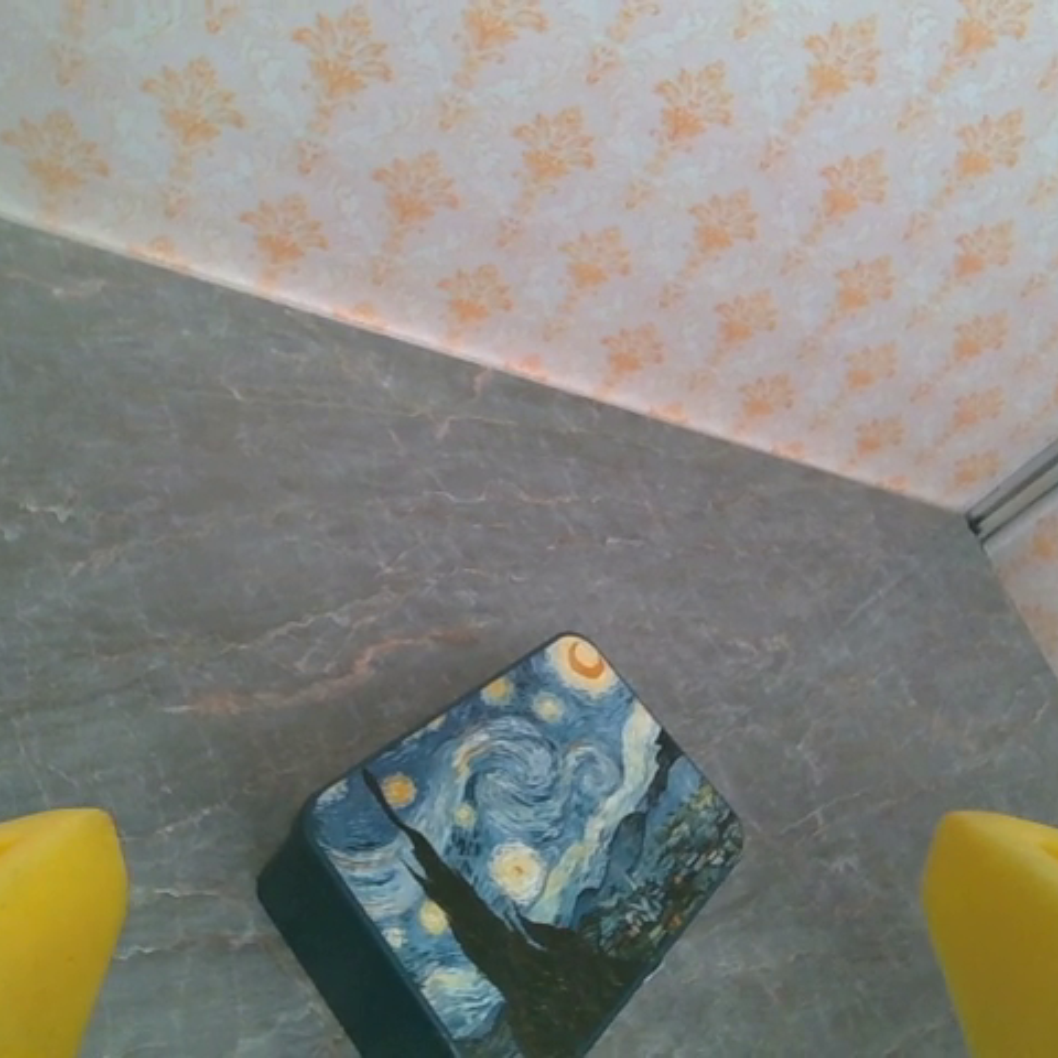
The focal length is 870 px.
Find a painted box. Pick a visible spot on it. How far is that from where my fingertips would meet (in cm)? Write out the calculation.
Where the fingertips would meet: pixel (522, 852), depth ≈ 9.4 cm
Painted box: pixel (481, 891), depth ≈ 31.7 cm
Ahead = object depth - fingertip depth = 31.7 - 9.4 = 22.3 cm
Right of the fingertips ≈ -1.2 cm
Down from the fingertips ≈ 9.8 cm
Distance = √(ahead² + right² + down²) = √(22.3² + (-1.2)² + 9.8²) = 24.4 cm
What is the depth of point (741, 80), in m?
0.55
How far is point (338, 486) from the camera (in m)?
0.51
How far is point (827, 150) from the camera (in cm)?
59.8
